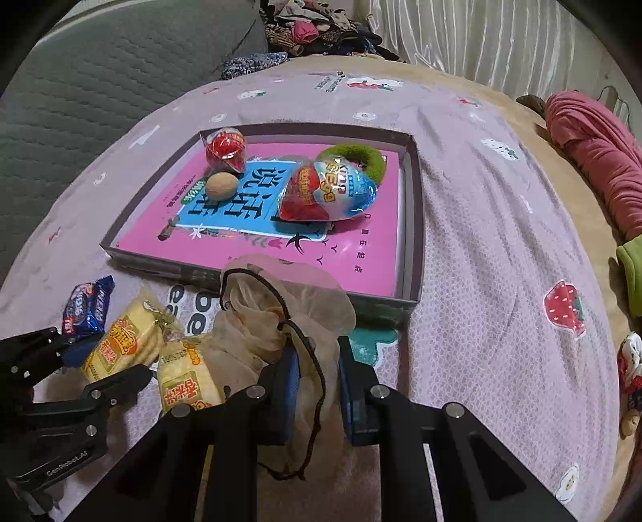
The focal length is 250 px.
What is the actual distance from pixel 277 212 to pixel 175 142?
317 mm

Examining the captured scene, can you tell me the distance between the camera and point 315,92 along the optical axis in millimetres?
410

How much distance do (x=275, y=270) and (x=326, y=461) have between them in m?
0.095

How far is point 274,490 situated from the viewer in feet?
0.288

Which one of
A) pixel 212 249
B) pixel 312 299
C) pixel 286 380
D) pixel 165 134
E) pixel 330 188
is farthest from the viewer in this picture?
pixel 165 134

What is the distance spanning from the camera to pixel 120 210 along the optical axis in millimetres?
254

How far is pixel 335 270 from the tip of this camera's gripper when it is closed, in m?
0.070

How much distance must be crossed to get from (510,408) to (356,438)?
12.7cm

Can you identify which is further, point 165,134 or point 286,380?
point 165,134

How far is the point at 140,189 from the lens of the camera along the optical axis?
22.9cm

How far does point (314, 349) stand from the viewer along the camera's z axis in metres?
0.104

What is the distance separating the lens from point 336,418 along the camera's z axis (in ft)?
0.314

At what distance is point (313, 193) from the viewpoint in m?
0.174

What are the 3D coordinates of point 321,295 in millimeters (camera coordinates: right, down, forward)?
(1, 7, 120)

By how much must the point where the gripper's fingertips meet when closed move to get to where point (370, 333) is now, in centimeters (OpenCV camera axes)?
(3.3, -0.2, 2.9)

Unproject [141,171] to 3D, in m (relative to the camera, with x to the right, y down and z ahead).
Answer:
(-0.298, -0.184, 0.305)

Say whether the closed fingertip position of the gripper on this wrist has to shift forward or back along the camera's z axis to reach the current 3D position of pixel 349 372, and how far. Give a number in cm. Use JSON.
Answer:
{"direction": "back", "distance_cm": 3.7}

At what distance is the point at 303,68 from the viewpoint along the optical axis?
0.686 m

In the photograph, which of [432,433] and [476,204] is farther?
[476,204]

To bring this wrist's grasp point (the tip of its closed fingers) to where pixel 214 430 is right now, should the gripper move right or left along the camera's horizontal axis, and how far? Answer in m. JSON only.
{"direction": "left", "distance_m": 0.035}

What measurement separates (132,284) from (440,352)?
0.889 feet

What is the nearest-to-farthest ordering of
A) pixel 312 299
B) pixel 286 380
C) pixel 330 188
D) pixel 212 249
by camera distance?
pixel 286 380 → pixel 312 299 → pixel 330 188 → pixel 212 249

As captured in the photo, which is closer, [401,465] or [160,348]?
[401,465]

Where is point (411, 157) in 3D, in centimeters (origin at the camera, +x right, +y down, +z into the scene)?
(10.3, -13.8, 23.7)

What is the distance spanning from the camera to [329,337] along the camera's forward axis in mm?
107

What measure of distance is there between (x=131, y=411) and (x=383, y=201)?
27.9cm

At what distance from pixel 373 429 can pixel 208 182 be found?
0.804ft
